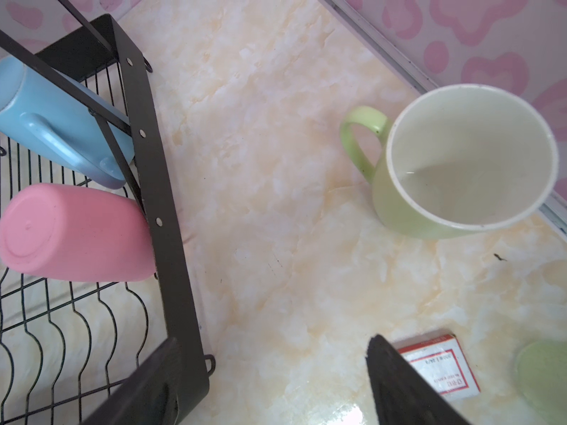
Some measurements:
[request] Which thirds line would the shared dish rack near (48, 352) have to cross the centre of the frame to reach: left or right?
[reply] right
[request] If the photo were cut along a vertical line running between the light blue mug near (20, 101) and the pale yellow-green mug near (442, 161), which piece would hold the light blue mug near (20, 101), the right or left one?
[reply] left
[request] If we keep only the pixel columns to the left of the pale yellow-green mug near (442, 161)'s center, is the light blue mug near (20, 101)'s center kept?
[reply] yes
